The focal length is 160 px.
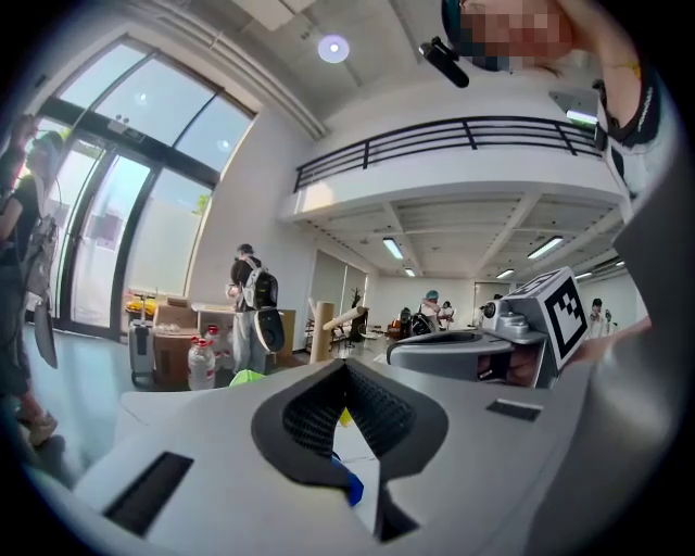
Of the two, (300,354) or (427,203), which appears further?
(300,354)

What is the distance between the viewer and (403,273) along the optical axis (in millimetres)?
5865

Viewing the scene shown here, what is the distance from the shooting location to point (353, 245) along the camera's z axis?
462.8 cm

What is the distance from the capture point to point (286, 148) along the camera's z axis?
2.821m

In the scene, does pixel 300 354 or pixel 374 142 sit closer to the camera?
pixel 374 142

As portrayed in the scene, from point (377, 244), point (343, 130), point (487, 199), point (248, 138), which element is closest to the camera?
point (487, 199)

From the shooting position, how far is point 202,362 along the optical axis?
1080 mm

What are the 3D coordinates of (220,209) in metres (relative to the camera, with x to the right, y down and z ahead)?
(-1.827, -0.979, 1.998)

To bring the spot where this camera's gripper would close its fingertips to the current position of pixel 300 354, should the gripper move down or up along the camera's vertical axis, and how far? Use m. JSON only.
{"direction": "down", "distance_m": 1.674}

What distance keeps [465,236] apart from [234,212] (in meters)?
4.297

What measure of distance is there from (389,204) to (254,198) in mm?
2197

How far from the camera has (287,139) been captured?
2816 millimetres

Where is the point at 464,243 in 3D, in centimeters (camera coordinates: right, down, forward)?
(276.0, -71.8, 324.8)

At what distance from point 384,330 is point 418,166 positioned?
17.507 ft

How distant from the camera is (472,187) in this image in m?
1.347

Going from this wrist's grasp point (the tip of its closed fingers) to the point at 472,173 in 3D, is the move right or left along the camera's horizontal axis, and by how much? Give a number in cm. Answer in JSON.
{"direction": "right", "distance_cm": 133.5}

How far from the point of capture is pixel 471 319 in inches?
185.40

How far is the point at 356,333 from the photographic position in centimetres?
493.9

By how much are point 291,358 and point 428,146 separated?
4.267 meters

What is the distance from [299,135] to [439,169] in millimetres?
3353

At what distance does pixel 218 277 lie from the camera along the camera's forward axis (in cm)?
204.4

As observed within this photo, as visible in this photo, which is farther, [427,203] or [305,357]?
[305,357]

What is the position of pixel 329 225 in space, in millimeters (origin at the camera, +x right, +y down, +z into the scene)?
(-323, -1094, 3509)

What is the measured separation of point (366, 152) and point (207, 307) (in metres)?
3.131

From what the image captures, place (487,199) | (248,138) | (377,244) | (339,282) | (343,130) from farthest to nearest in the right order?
1. (339,282)
2. (377,244)
3. (343,130)
4. (248,138)
5. (487,199)

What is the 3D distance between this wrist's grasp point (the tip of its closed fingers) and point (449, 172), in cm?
208.9

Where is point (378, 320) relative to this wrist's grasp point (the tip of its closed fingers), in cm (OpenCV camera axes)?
(127.5, 167.9, 584.8)
